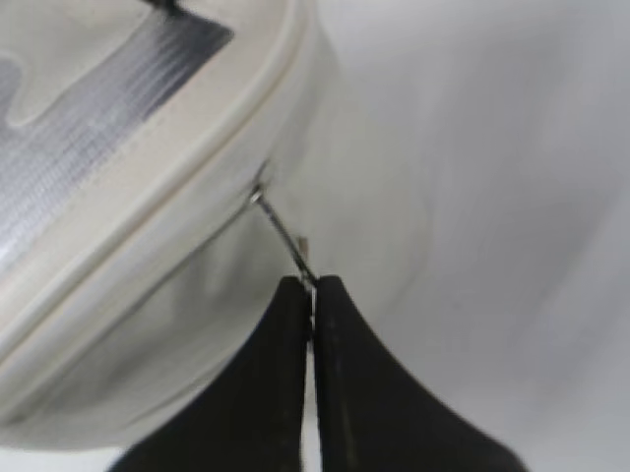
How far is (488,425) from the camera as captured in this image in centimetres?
12.9

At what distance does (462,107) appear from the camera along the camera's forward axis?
0.514ft

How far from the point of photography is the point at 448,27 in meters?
0.166

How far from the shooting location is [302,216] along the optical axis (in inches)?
6.37

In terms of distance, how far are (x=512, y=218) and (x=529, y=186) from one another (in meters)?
0.011

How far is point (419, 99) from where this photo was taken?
0.536 ft

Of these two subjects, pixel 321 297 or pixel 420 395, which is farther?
pixel 321 297

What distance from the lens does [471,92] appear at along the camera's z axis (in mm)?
157

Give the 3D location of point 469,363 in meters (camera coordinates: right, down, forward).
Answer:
(0.042, 0.040, 0.135)

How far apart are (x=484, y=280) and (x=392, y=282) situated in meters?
0.027

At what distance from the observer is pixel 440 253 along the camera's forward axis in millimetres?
147

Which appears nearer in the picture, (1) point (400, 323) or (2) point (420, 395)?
(2) point (420, 395)

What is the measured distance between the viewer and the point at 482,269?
0.462 feet

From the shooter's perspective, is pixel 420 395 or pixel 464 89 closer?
pixel 420 395

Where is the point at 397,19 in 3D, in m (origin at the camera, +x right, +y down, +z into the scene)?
(0.029, -0.072, 0.175)

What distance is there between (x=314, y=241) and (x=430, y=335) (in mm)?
47

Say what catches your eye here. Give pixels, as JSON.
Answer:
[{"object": "zipper", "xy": [258, 196]}]
